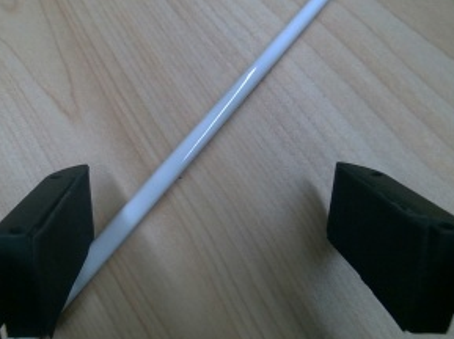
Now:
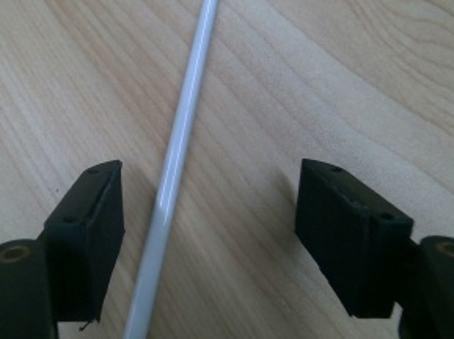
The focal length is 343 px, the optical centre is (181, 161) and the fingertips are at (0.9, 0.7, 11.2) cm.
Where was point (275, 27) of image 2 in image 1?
[390, 27]
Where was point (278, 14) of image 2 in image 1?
[393, 16]
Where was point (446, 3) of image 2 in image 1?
out of view
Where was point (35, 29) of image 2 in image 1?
[155, 21]
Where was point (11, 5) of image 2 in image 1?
out of view
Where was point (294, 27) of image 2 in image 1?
[409, 28]
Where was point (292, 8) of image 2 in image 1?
[406, 11]
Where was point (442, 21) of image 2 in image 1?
out of view
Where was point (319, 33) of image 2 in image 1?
[435, 35]
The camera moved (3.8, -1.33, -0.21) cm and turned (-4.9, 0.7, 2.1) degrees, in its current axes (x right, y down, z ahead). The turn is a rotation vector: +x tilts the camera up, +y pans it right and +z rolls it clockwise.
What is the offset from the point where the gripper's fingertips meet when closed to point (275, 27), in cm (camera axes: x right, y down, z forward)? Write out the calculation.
Match in image 1: (390, 27)
Lens distortion: small
Without the rotation = (390, 27) rotated by (4.9, -0.7, -2.1) degrees = (387, -15)
Parallax in x = 387 - 275 = 112 px
Pixels from centre = 387 - 181 = 206 px
Depth = (focal length * move right - pixels from centre * move ahead) / parallax = (343 * 3.8 - 206 * (-0.21)) / 112 = (1303.4 - (-43.26)) / 112 = 1346.66 / 112 = 12.0 cm
Right of the camera = (x - centre x) * depth / focal length = (275 - 181) * 12.0 / 343 = 3.3 cm
Down from the camera = (y - centre y) * depth / focal length = (27 - 161) * 12.0 / 343 = -4.7 cm
From the fingertips = (right, down, depth) - fingertips = (3.3, -4.7, 12.0) - (0.9, 0.7, 11.2) = (2.4, -5.4, 0.8) cm
Between the fingers? no
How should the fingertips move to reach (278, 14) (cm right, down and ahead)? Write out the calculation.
Match in image 1: (393, 16)
Lens distortion: small
Without the rotation = (393, 16) rotated by (4.9, -0.7, -2.1) degrees = (390, -27)
Parallax in x = 390 - 278 = 112 px
Pixels from centre = 390 - 181 = 209 px
Depth = (focal length * move right - pixels from centre * move ahead) / parallax = (343 * 3.8 - 209 * (-0.21)) / 112 = (1303.4 - (-43.89)) / 112 = 1347.29 / 112 = 12.0 cm
Right of the camera = (x - centre x) * depth / focal length = (278 - 181) * 12.0 / 343 = 3.4 cm
Down from the camera = (y - centre y) * depth / focal length = (14 - 161) * 12.0 / 343 = -5.1 cm
From the fingertips = (right, down, depth) - fingertips = (3.4, -5.1, 12.0) - (0.9, 0.7, 11.2) = (2.5, -5.8, 0.8) cm
Between the fingers? no
